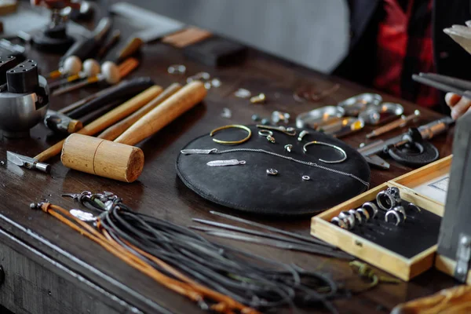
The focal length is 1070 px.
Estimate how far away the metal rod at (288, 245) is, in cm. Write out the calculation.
Edge pixels: (205, 231), (352, 257)
True size ≈ 14.4 cm
Size in the image = sqrt((352 - 205)^2 + (257 - 231)^2) = 149 px
Depth = focal length * true size / size in the image = 1070 * 14.4 / 149 = 103.4 cm
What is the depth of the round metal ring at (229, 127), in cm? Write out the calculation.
Edge pixels: (209, 134), (251, 134)
True size ≈ 4.7 cm
Size in the image = 251 - 209 = 42 px
Depth = focal length * true size / size in the image = 1070 * 4.7 / 42 = 119.7 cm
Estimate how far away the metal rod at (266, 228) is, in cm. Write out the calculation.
Edge pixels: (214, 214), (333, 245)
True size ≈ 12.1 cm
Size in the image = sqrt((333 - 214)^2 + (245 - 214)^2) = 123 px
Depth = focal length * true size / size in the image = 1070 * 12.1 / 123 = 105.3 cm
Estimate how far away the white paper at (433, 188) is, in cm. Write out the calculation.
Edge pixels: (412, 189), (447, 189)
True size ≈ 3.6 cm
Size in the image = 447 - 412 = 35 px
Depth = focal length * true size / size in the image = 1070 * 3.6 / 35 = 110.1 cm
